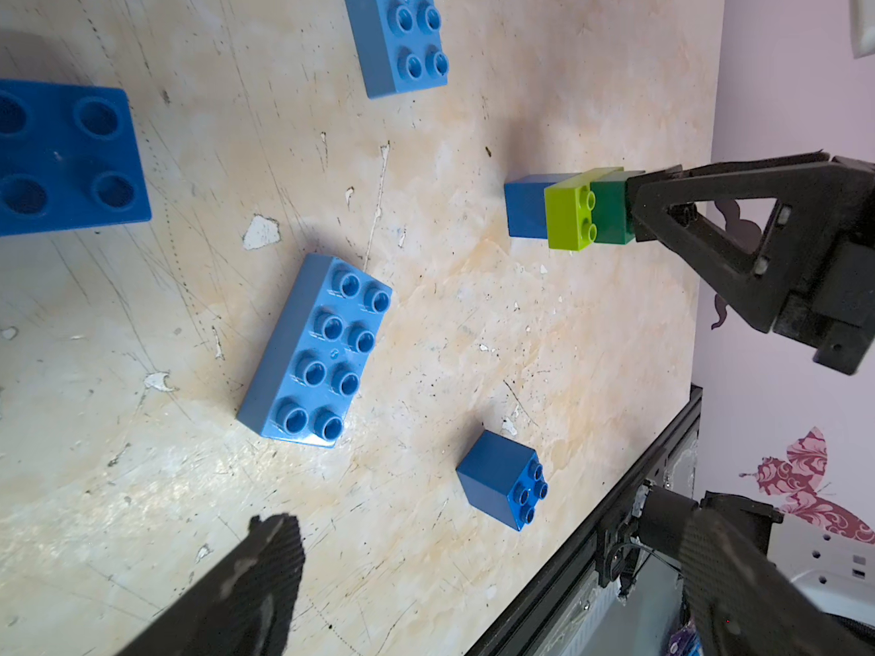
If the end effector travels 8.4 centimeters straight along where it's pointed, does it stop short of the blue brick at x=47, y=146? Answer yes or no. No.
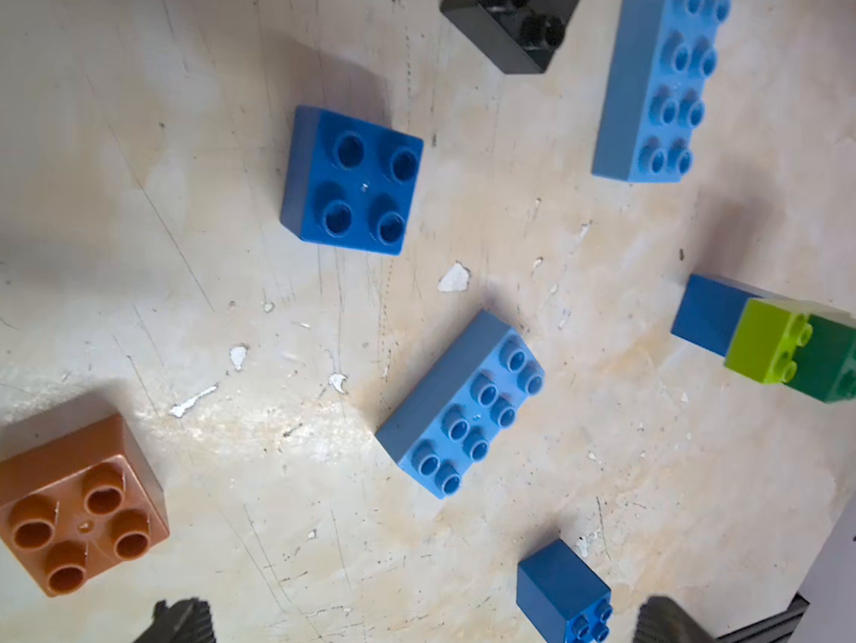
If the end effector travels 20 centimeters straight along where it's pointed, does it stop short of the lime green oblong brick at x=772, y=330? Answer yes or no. No.
